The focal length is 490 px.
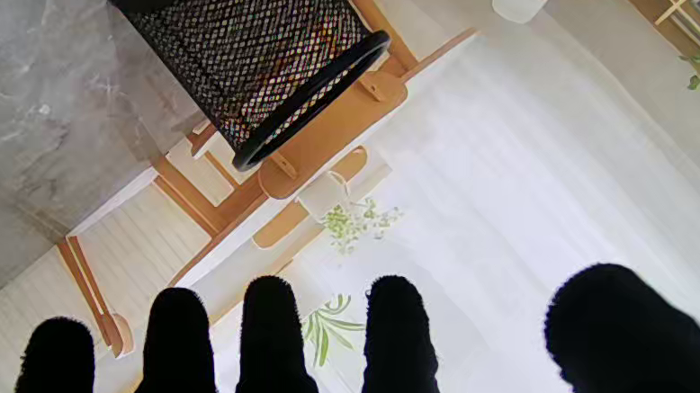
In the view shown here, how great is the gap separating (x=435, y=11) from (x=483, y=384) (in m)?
0.377

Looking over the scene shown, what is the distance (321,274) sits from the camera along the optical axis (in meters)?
0.491

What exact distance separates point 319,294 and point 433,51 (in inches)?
10.74

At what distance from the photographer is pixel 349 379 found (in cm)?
47.2

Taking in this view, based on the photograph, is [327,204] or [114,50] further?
[327,204]

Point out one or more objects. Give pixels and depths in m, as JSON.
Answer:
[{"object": "cup", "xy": [243, 32], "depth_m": 0.215}]

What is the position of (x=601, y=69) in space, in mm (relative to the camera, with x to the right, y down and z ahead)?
(243, -122, 529)

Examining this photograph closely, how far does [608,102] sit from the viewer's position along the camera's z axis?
1.712 feet

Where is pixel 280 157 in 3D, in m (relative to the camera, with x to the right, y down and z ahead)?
(-0.073, -0.039, 0.509)

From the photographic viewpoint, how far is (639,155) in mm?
512

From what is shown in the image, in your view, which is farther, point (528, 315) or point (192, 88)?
point (528, 315)

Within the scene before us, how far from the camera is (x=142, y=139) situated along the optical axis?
418 mm

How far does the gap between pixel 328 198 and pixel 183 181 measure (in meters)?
0.159

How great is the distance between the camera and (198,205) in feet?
1.677

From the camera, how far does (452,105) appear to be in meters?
0.518

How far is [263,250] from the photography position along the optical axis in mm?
501

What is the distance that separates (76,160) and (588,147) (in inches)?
18.14

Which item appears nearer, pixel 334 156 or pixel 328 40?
pixel 328 40
